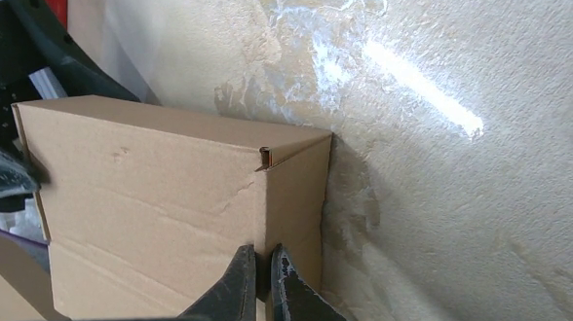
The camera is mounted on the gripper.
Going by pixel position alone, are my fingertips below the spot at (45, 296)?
no
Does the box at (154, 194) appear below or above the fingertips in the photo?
above
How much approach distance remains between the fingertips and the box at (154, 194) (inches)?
1.2 inches
